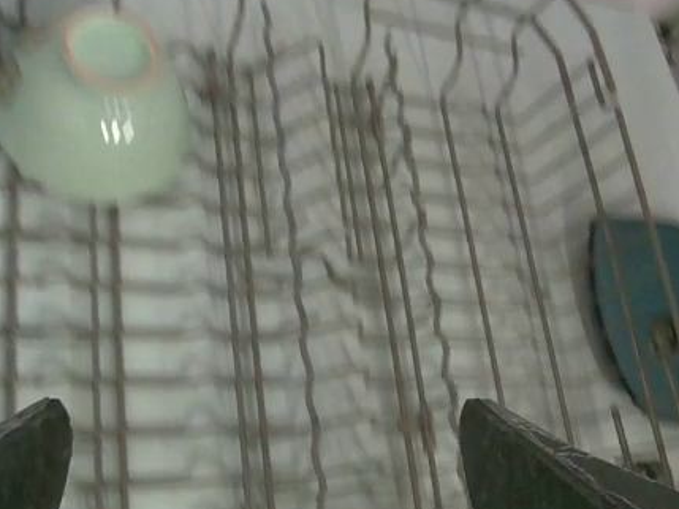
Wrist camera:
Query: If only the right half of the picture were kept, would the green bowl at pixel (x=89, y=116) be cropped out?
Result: Yes.
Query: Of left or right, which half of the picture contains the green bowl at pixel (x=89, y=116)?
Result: Left.
